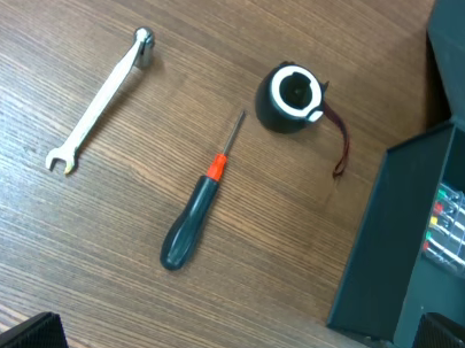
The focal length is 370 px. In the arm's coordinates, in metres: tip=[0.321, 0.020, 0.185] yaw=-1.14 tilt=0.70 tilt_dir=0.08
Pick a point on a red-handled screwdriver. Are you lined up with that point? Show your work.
Red-handled screwdriver: pixel (179, 244)
Where the gripper would land if lowered vertically: (166, 290)
Gap right in the picture ≈ 0.007 m
Gap up in the picture ≈ 0.034 m
Picture right, in the arm's axes = (cos(yaw), sin(yaw)) = (cos(-1.14), sin(-1.14)) = (0.418, -0.909)
Picture up, in the arm's axes = (-sin(yaw), cos(yaw)) = (0.909, 0.418)
Move = gap right × picture right + gap up × picture up = 0.007 × (0.418, -0.909) + 0.034 × (0.909, 0.418) = (0.034, 0.008) m
Target = tip + move = (0.321, 0.020) + (0.034, 0.008) = (0.355, 0.028) m
Distance to move = √(0.034² + 0.008²) = 0.035 m
Lined up (within 0.02 m)? 0.035 ≥ 0.02, so no
